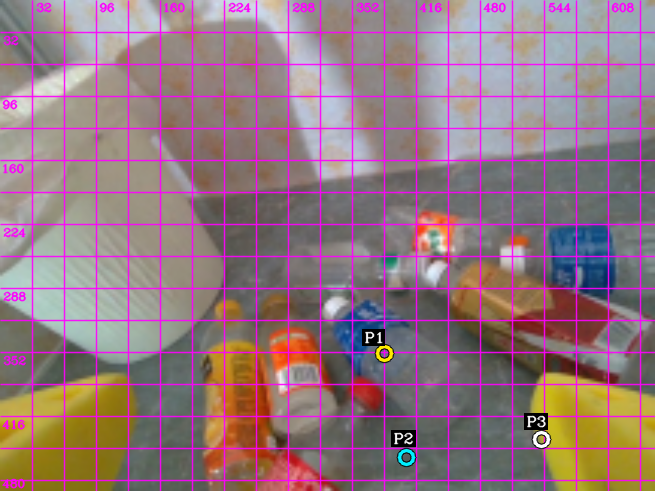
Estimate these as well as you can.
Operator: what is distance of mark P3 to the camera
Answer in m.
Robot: 0.092
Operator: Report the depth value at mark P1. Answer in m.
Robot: 0.329
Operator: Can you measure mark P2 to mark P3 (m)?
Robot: 0.266
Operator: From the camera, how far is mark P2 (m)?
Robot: 0.324
